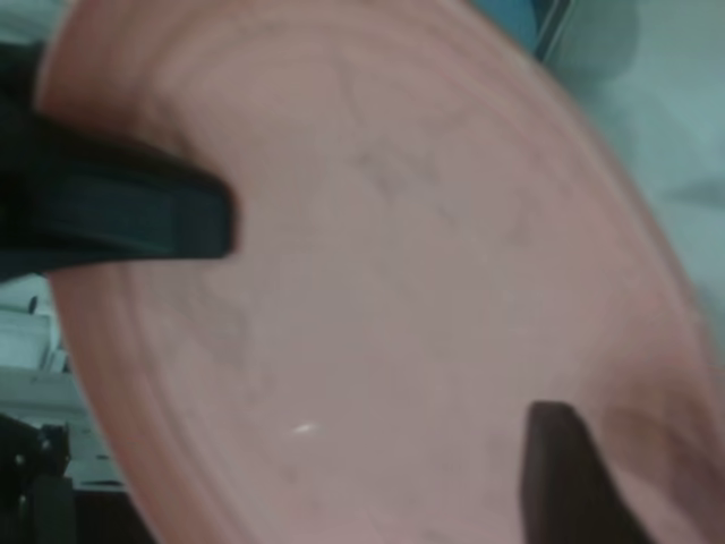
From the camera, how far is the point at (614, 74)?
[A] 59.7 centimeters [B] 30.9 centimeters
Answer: [B] 30.9 centimeters
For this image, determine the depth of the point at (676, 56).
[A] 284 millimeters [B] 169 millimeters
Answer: [A] 284 millimeters
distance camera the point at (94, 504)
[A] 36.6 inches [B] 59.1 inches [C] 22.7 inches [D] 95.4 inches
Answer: [C] 22.7 inches
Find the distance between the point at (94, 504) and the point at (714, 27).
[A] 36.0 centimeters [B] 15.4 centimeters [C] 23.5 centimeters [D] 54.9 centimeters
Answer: [D] 54.9 centimeters
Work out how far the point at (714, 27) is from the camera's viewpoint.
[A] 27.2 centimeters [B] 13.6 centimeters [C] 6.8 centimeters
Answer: [A] 27.2 centimeters
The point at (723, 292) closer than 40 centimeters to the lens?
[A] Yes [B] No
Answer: [A] Yes
